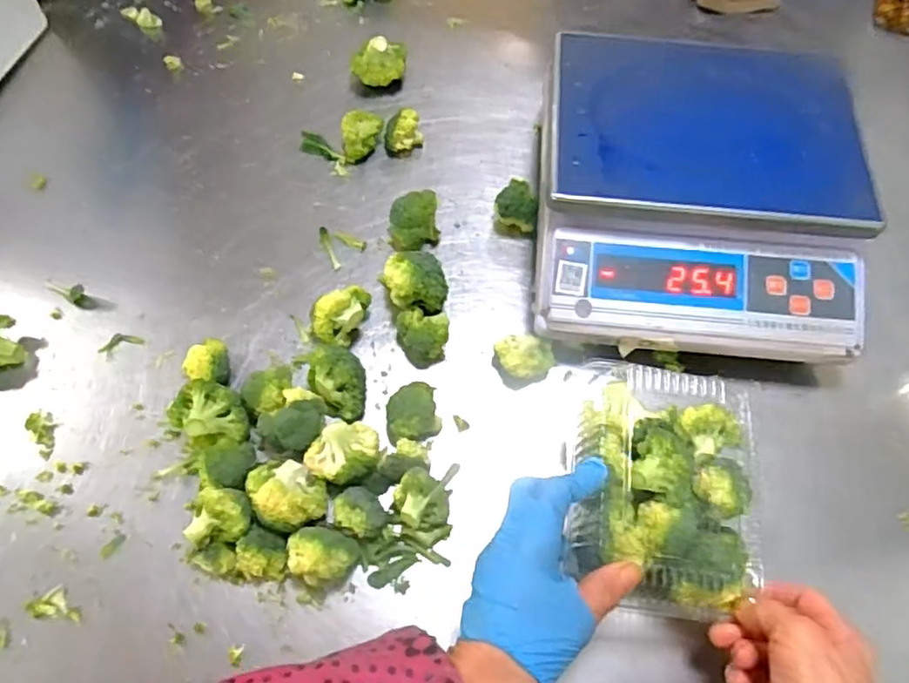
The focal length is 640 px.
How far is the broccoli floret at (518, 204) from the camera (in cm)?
64.5
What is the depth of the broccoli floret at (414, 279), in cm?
58.8
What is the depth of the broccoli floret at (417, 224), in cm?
62.8
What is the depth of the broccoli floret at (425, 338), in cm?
57.0
